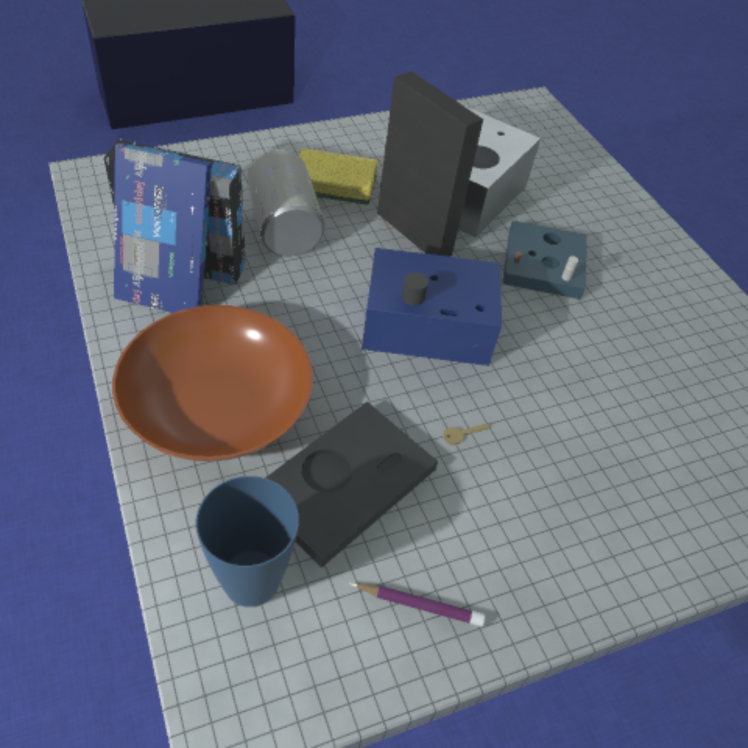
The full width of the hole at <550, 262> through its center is 2.1 cm.
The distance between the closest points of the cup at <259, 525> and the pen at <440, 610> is 5.6 cm.
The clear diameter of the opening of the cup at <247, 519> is 7.2 cm.
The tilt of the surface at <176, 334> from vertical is 39 degrees.
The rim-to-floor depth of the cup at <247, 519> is 9.7 cm.
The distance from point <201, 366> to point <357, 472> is 20.0 cm.
